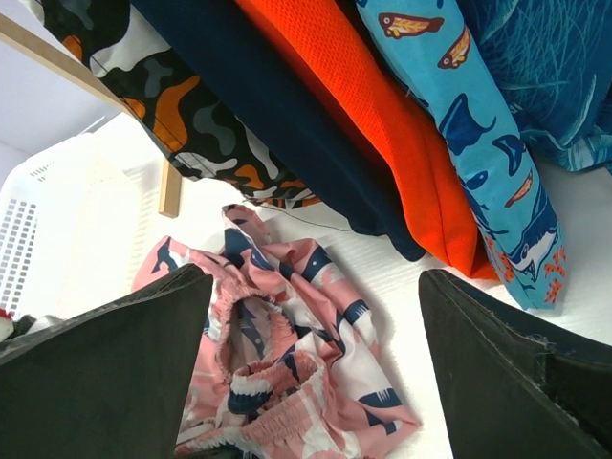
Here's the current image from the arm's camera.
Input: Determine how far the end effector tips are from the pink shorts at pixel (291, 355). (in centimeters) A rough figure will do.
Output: approx. 21 centimeters
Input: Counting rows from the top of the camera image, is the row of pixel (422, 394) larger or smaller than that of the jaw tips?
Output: larger
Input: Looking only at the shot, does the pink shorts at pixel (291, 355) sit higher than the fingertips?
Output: no
